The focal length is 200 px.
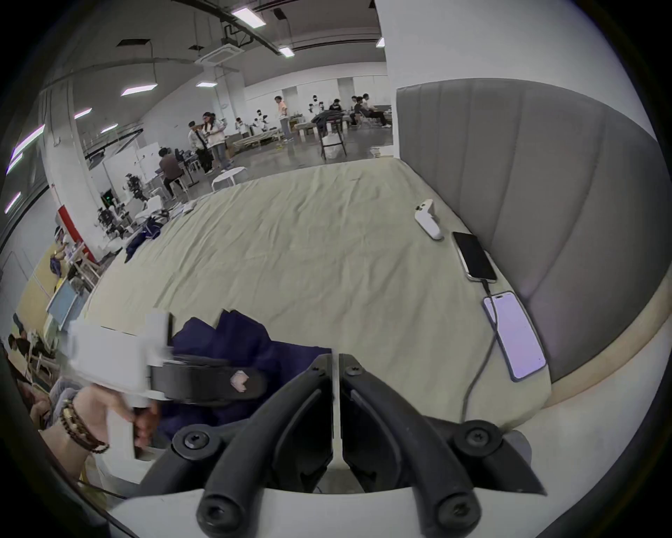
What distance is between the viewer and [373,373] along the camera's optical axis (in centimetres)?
25.2

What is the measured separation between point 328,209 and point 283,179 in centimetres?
46.2

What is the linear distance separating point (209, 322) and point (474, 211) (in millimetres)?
652

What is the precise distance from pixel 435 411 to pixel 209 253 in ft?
2.153

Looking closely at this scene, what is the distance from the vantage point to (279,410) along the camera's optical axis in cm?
6.1

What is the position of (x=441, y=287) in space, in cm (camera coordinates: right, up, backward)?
(19.3, -3.2, -33.3)

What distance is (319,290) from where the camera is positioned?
374 mm

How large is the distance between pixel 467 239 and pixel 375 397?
1.515 ft

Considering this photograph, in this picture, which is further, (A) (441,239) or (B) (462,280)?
(A) (441,239)

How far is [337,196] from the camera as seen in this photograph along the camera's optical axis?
2.126ft

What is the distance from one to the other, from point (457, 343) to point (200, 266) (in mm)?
639

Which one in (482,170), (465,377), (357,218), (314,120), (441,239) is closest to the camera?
(465,377)

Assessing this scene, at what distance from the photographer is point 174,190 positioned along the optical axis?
321.0 cm

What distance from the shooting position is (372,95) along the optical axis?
509.0 centimetres

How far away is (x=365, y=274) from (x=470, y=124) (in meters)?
0.421

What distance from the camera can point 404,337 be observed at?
11.13 inches

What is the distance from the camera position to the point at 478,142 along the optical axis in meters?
0.296

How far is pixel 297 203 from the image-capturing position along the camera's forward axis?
0.653 metres

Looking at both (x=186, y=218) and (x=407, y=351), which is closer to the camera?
(x=407, y=351)

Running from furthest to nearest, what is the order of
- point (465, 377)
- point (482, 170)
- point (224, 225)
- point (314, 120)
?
point (314, 120), point (224, 225), point (482, 170), point (465, 377)

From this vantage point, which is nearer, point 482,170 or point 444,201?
point 482,170

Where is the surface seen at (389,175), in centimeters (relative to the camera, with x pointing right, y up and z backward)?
(21.6, 38.4, -73.8)

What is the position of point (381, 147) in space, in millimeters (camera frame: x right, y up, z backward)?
(790, 2123, -2982)
